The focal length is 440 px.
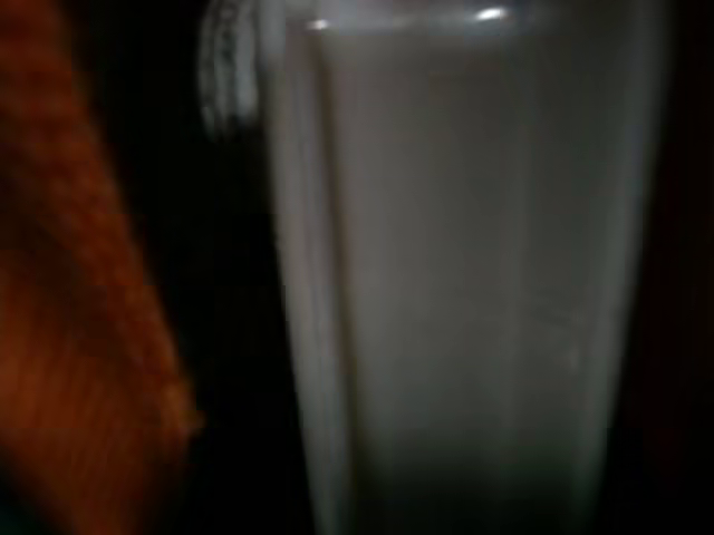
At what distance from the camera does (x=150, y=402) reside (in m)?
0.081

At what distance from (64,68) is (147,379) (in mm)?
55

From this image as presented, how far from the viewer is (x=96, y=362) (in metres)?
0.079

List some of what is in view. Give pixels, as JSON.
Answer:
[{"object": "white box", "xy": [446, 280]}]

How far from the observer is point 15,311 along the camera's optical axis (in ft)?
0.239

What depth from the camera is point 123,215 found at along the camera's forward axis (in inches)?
3.09

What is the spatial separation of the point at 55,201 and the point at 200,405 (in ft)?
0.144

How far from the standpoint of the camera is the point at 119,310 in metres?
0.081

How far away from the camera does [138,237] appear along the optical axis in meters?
0.080

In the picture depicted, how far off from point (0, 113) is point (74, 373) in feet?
0.153

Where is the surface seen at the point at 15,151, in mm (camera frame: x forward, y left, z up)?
(74, 58, 20)

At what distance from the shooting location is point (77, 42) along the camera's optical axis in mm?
70

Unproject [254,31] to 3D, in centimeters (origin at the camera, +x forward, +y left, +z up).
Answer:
(8.8, 2.0, 4.8)

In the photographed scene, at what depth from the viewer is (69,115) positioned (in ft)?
0.237

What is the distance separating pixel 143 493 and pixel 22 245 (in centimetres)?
4.8
